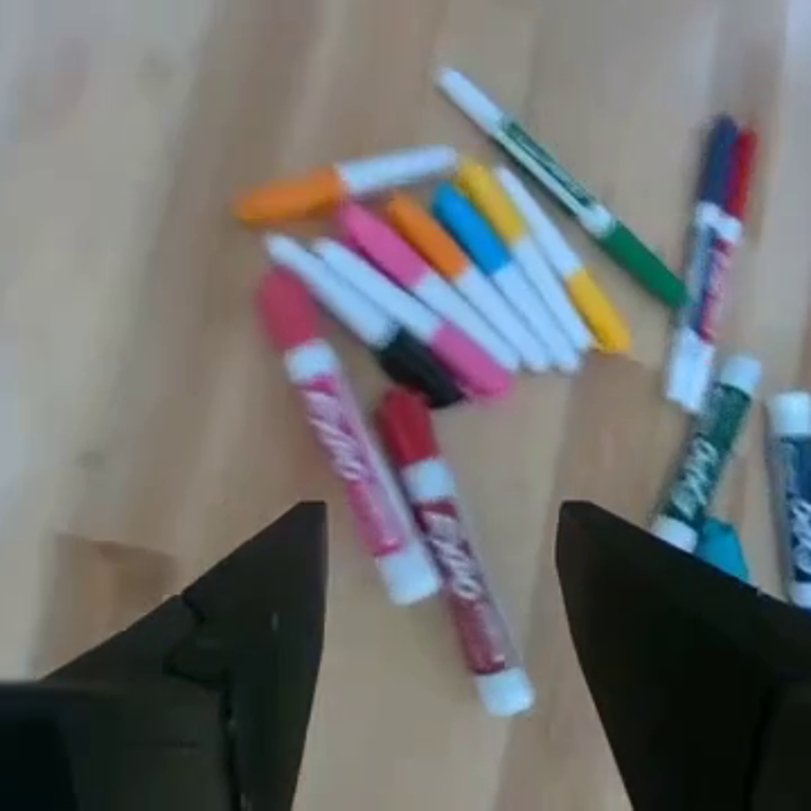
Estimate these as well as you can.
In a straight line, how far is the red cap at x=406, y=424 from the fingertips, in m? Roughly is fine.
approx. 0.14 metres
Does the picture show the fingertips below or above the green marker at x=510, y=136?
below
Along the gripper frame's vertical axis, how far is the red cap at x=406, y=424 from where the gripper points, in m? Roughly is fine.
down by 0.04 metres
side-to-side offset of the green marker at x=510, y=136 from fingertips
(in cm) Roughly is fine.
right by 4 centimetres
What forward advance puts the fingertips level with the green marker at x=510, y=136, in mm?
approx. 209 millimetres
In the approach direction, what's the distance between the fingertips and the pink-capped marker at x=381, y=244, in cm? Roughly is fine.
approx. 17 centimetres
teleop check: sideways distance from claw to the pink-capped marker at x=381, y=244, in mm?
left by 11 millimetres
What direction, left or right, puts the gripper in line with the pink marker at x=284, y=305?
left
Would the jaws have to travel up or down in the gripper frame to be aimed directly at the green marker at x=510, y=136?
up
